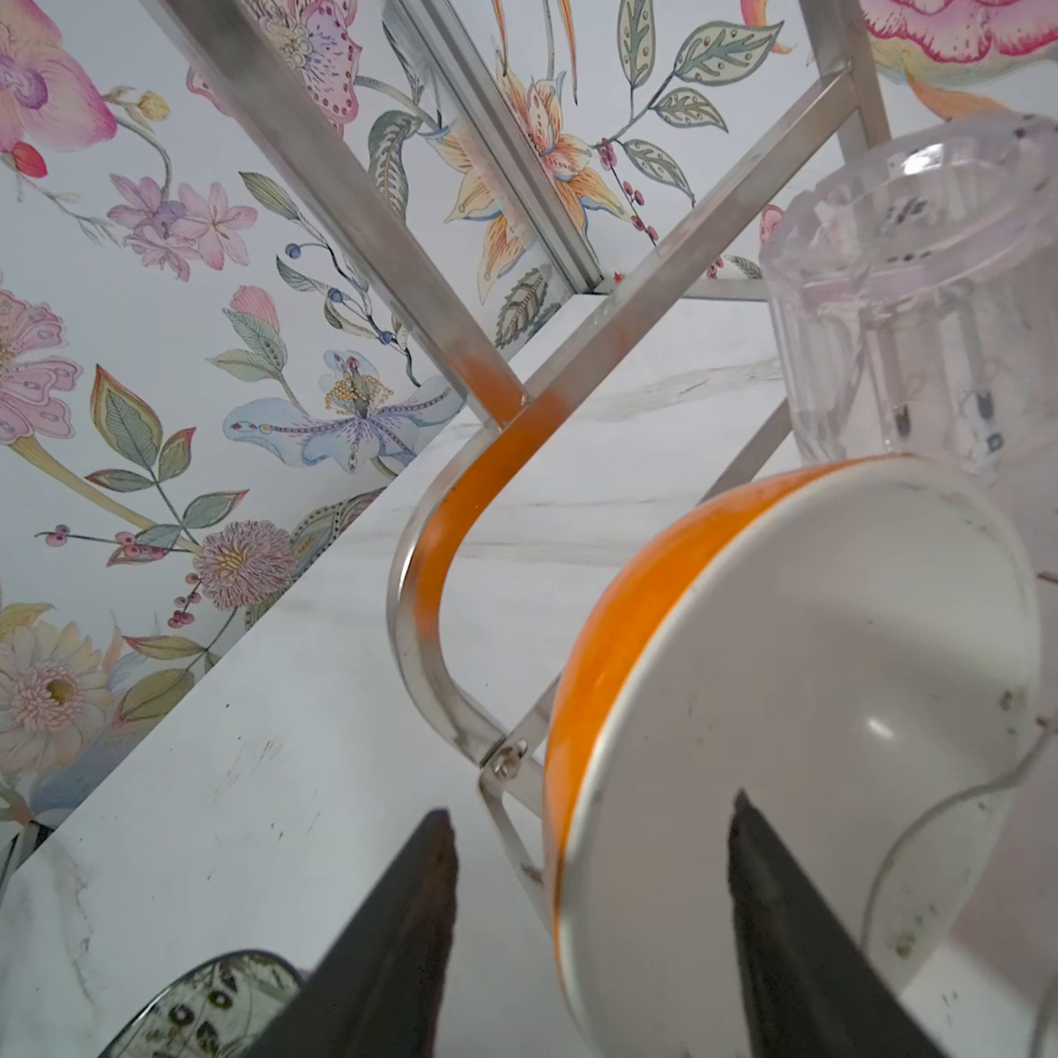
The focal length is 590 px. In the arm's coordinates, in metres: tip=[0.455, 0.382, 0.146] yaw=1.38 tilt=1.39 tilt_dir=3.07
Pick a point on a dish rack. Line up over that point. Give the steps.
Dish rack: pixel (523, 413)
Where the gripper would land: (579, 838)
Offset right in the picture ≈ -0.006 m
Offset up in the picture ≈ 0.097 m
Picture right, in the arm's axes = (cos(yaw), sin(yaw)) = (cos(1.38), sin(1.38)) = (0.190, 0.982)
Picture up, in the arm's axes = (-sin(yaw), cos(yaw)) = (-0.982, 0.190)
Move = offset right * picture right + offset up * picture up = -0.006 * (0.190, 0.982) + 0.097 * (-0.982, 0.190) = (-0.096, 0.013) m
Goal = tip + move = (0.455, 0.382) + (-0.096, 0.013) = (0.359, 0.395) m
Length of the move = sqrt((-0.096)^2 + 0.013^2) = 0.097 m
Lined up already (within 0.02 m)? 0.097 >= 0.02, so no
